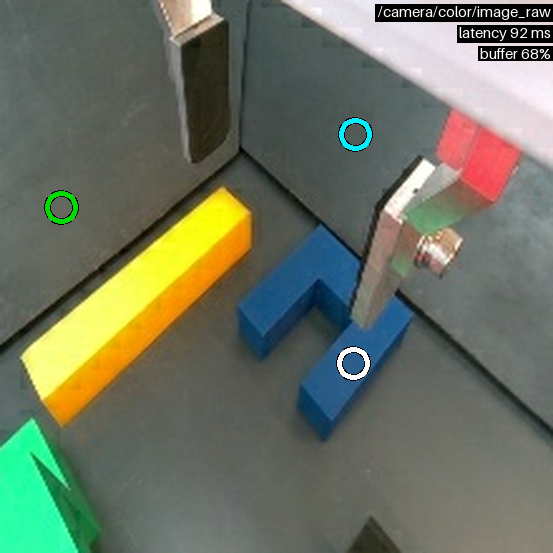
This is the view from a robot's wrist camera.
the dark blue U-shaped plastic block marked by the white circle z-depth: 29 cm.
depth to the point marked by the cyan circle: 38 cm.
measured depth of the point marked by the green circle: 33 cm.
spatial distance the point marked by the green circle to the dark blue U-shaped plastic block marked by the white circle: 27 cm.
